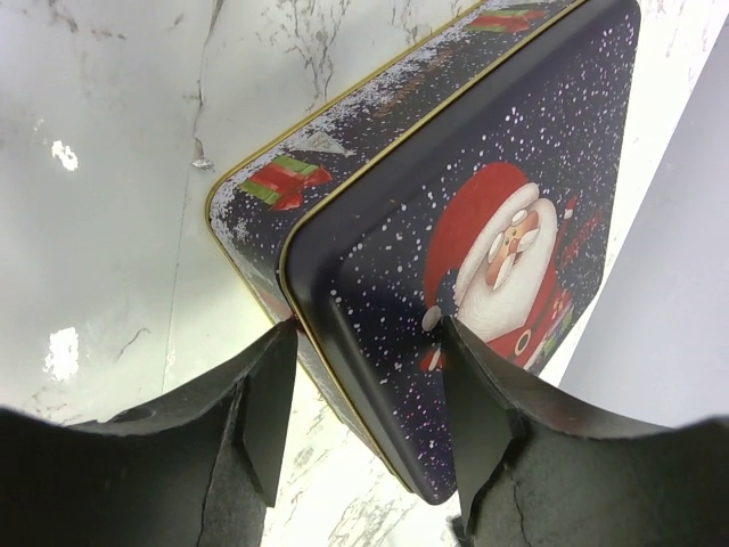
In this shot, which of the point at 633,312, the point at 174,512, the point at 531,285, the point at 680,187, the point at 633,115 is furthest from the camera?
the point at 633,312

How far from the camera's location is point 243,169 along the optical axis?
14.2 cm

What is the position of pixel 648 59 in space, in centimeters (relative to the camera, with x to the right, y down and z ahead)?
(21.8, -16.9, 34.7)

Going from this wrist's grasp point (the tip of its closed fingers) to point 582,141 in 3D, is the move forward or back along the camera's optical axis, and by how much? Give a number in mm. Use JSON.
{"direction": "forward", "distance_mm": 24}

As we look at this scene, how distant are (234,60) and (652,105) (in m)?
0.40

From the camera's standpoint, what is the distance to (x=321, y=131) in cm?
14.4

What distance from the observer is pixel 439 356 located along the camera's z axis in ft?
0.51

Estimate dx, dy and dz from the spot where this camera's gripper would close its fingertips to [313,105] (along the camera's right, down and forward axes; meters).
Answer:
(-0.018, -0.078, 0.006)

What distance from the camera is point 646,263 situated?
0.54m

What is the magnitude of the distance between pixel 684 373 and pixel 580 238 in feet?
1.44

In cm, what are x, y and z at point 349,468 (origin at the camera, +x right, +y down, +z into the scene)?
(-1.4, 12.2, 28.0)

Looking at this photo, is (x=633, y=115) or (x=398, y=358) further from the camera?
(x=633, y=115)

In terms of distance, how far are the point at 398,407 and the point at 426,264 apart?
0.05 meters

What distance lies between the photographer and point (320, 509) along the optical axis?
27.7 cm

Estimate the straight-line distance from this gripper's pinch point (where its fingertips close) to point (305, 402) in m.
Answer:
0.09

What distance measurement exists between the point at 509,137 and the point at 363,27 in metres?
0.07

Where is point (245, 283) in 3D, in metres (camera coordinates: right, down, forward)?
(-0.046, 0.003, 0.165)

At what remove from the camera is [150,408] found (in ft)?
0.26

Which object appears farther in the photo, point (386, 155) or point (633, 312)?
point (633, 312)

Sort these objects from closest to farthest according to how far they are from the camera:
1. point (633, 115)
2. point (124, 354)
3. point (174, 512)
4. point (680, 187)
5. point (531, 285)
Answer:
point (174, 512), point (124, 354), point (531, 285), point (633, 115), point (680, 187)

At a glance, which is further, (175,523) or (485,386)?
(485,386)

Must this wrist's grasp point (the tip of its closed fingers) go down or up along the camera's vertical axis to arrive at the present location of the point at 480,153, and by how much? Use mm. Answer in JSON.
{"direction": "up", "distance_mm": 54}

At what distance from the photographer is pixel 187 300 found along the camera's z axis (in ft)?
0.50

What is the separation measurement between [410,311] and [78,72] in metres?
0.10

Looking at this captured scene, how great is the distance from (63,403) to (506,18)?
201mm

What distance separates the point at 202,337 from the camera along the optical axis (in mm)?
163

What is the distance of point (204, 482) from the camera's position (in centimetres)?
6.6
